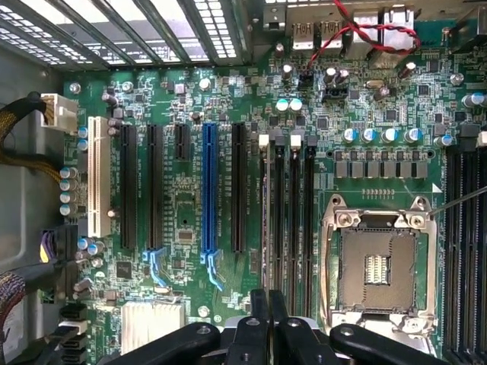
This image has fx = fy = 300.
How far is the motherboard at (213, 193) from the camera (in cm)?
21.0
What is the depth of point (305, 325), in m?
0.10
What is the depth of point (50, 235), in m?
0.20
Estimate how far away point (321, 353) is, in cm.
8.1
